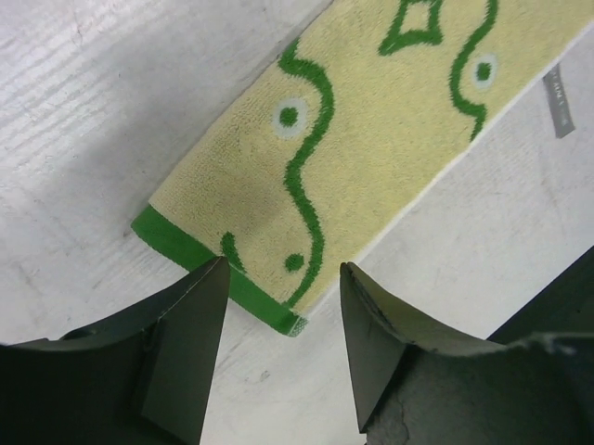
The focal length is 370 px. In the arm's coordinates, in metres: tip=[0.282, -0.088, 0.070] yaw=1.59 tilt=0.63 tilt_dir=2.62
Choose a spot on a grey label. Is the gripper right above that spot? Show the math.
Grey label: pixel (555, 92)
Going straight down, the gripper lands at: (252, 226)
Gap right in the image ≈ 0.213 m
Gap up in the image ≈ 0.069 m
Image right, in the arm's axes = (cos(yaw), sin(yaw)) = (cos(1.59), sin(1.59)) = (-0.019, 1.000)
Image up, in the arm's axes = (-sin(yaw), cos(yaw)) = (-1.000, -0.019)
Move = gap right * image right + gap up * image up = 0.213 * (-0.019, 1.000) + 0.069 * (-1.000, -0.019) = (-0.073, 0.212) m
Goal = tip + move = (0.282, -0.088) + (-0.073, 0.212) = (0.209, 0.124) m
Length of the move = sqrt((-0.073)^2 + 0.212^2) = 0.224 m
Lined up (within 0.02 m)? 0.224 >= 0.02, so no
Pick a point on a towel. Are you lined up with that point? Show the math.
Towel: pixel (386, 88)
Going straight down, the gripper lands at: (252, 226)
Gap right in the image ≈ 0.076 m
Gap up in the image ≈ 0.070 m
Image right, in the arm's axes = (cos(yaw), sin(yaw)) = (cos(1.59), sin(1.59)) = (-0.019, 1.000)
Image up, in the arm's axes = (-sin(yaw), cos(yaw)) = (-1.000, -0.019)
Move = gap right * image right + gap up * image up = 0.076 * (-0.019, 1.000) + 0.070 * (-1.000, -0.019) = (-0.071, 0.075) m
Goal = tip + move = (0.282, -0.088) + (-0.071, 0.075) = (0.211, -0.013) m
Length of the move = sqrt((-0.071)^2 + 0.075^2) = 0.103 m
Lined up (within 0.02 m)? 0.103 >= 0.02, so no
